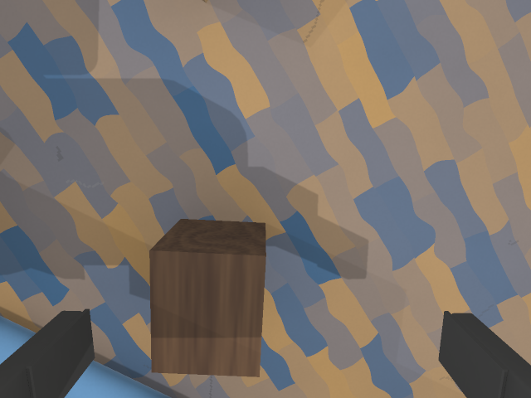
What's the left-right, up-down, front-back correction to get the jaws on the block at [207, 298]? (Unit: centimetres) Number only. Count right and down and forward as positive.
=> [-1.6, -1.0, 0.1]
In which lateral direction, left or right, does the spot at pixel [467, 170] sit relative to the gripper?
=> right
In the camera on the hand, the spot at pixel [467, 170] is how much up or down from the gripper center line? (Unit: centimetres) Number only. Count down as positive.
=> -4.2
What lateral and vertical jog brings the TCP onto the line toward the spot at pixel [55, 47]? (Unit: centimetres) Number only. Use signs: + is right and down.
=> [-7.0, -8.2]
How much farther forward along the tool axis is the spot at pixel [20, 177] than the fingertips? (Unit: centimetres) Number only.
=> 3.4
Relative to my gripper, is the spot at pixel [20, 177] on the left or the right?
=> left
